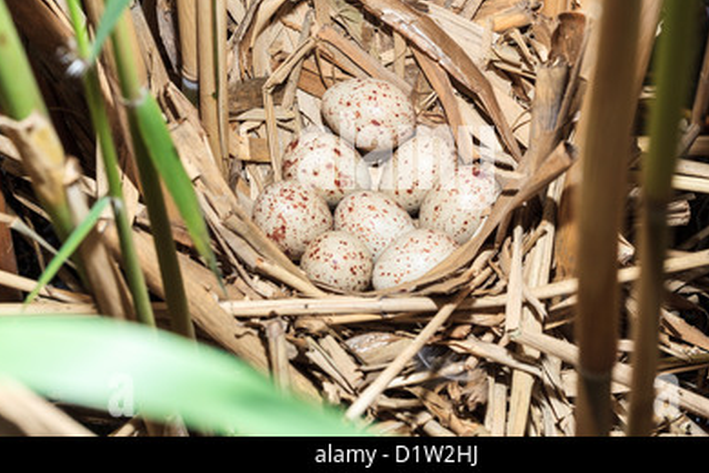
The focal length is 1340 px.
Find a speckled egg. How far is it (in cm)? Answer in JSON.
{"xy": [369, 113], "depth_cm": 58.5}
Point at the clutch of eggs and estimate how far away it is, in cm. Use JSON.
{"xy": [364, 208], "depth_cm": 57.1}
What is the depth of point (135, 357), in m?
0.296
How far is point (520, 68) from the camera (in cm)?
58.5
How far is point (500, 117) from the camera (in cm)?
57.4
